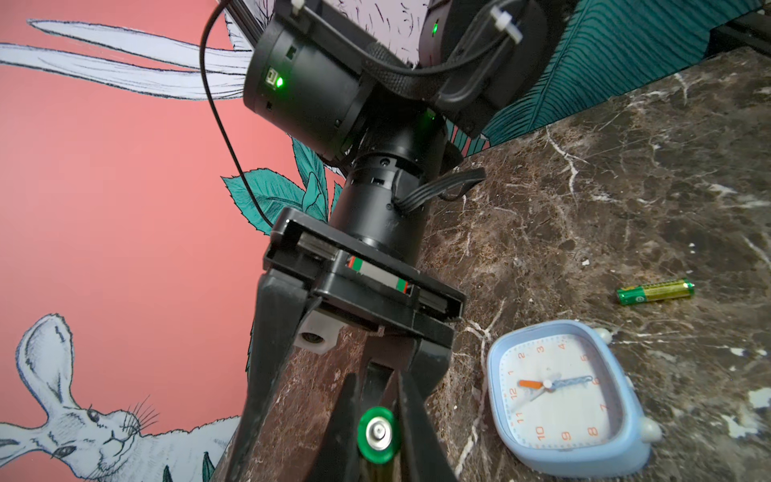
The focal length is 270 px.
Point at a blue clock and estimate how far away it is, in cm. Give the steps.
Position in the image: (574, 425)
Edge pixels: (502, 439), (625, 374)
Apparent span = √((625 - 502)² + (439 - 374)²) = 139 px
Real span ≈ 9.1 cm
Distance from the camera = focal length × real span / apparent span = 270 × 9.1 / 139 = 17.7 cm
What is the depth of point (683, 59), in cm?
44.8
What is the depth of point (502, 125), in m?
0.608
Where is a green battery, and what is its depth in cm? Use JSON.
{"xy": [678, 288], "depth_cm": 22.1}
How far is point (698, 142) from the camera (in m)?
0.310
